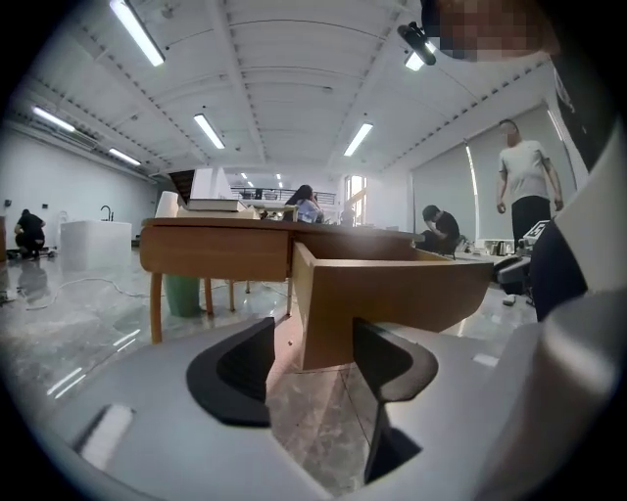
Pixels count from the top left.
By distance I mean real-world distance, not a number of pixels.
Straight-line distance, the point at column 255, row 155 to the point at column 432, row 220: 476 cm.
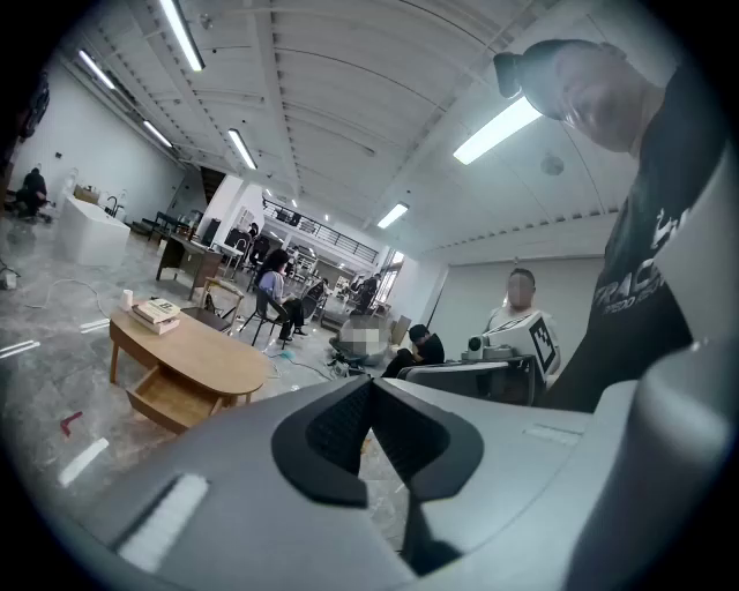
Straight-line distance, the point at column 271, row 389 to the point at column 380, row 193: 341 cm.
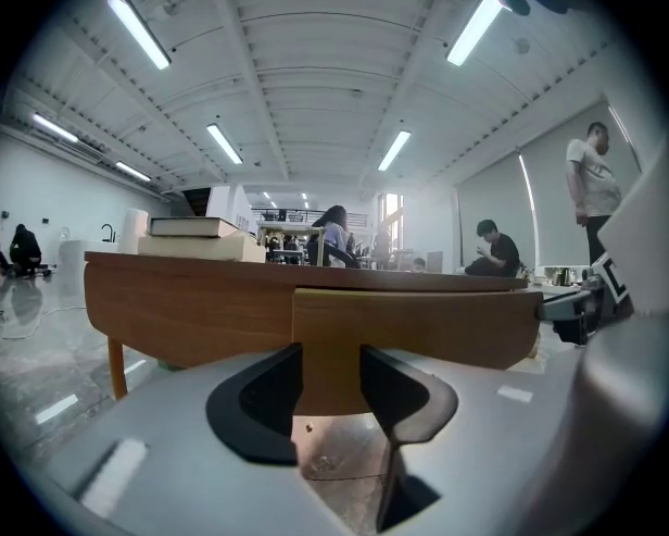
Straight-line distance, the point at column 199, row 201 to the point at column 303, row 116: 472 cm.
